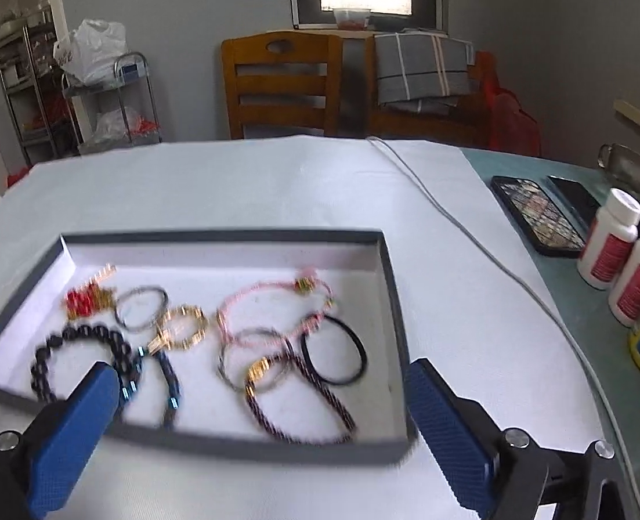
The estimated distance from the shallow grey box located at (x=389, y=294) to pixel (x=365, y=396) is 7.0 centimeters.
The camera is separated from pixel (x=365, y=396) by 20.7 centimeters.
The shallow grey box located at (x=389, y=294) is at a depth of 23.9 centimeters.
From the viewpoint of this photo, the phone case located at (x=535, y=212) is 36.7 centimeters away.
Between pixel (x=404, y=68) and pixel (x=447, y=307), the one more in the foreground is pixel (x=447, y=307).
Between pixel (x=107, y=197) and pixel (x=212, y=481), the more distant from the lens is pixel (x=107, y=197).
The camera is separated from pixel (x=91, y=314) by 24.4 centimeters.
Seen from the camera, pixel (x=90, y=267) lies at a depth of 29.2 centimeters.
